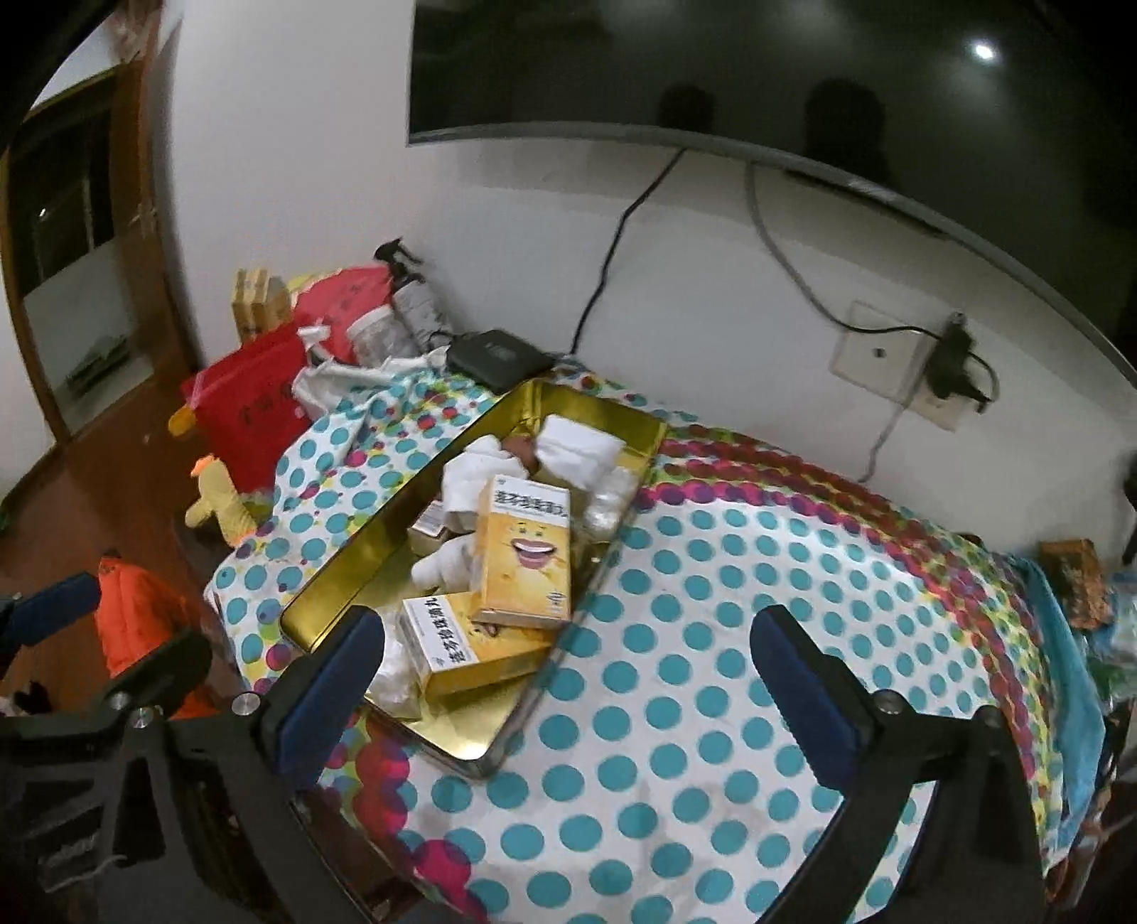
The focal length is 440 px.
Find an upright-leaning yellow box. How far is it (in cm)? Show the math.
Pixel: (523, 524)
Edge pixels: (475, 549), (569, 554)
Apparent size = √((569 − 475)² + (554 − 549)²) = 94 px
Physical size ≈ 5.5 cm
Distance from the camera = focal length × physical size ÷ apparent size = 440 × 5.5 ÷ 94 = 25.7 cm
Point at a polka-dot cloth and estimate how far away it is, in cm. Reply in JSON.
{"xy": [657, 790], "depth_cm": 21.3}
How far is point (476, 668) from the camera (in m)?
0.220
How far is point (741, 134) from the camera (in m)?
0.239
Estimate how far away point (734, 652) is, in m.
0.288
